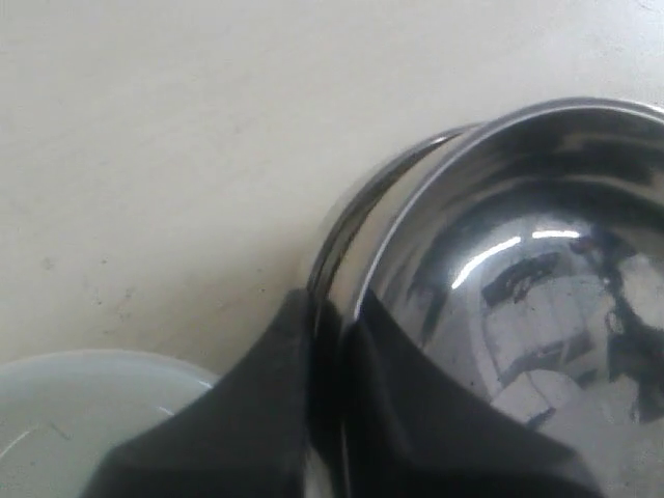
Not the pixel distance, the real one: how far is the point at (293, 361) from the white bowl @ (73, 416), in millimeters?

Approx. 89 mm

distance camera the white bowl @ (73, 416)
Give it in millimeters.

Approx. 140 mm

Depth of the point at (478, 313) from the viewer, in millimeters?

Approx. 156 mm

